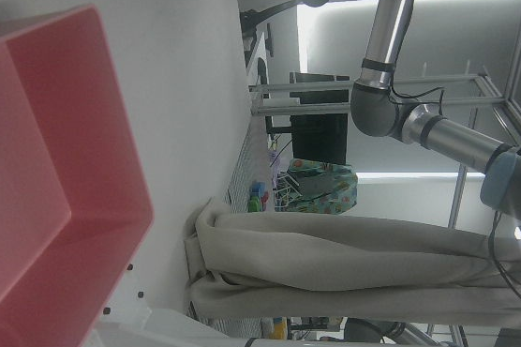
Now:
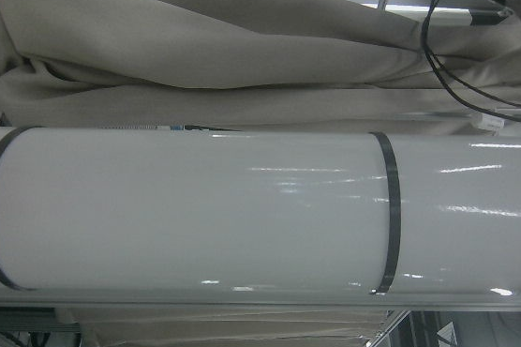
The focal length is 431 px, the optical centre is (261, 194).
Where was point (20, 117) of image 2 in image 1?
[204, 311]
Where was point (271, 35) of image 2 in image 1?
[373, 252]
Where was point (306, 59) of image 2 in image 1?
[400, 268]
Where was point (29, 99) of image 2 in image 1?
[210, 299]
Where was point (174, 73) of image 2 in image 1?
[307, 281]
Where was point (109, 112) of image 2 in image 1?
[261, 307]
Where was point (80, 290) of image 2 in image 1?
out of view
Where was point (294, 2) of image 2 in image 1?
[388, 227]
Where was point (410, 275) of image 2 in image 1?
out of view
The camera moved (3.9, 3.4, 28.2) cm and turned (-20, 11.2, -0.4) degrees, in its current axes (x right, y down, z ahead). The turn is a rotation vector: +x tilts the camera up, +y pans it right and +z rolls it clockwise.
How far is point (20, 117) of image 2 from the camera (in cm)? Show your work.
Same point in image 1: (204, 311)
Lens distortion: small
Without the rotation = (204, 311) rotated by (20, -11.2, 0.4) degrees = (117, 158)
Shift in x = 117 - 20 = 97 px
Pixels from centre = 117 - 261 = -144 px
Depth = (focal length * move right - pixels from centre * move ahead) / shift = (431 * 3.9 - (-144) * 28.2) / 97 = (1680.9 - (-4060.8)) / 97 = 5741.7 / 97 = 59.2 cm
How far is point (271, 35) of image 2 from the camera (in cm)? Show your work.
Same point in image 1: (373, 252)
Lens distortion: small
Without the rotation = (373, 252) rotated by (20, -11.2, 0.4) degrees = (287, 100)
Shift in y = 100 - 35 = 65 px
Pixels from centre = 100 - 194 = -94 px
Depth = (focal length * move down - pixels from centre * move ahead) / shift = (431 * 3.4 - (-94) * 28.2) / 65 = (1465.4 - (-2650.8)) / 65 = 4116.2 / 65 = 63.3 cm
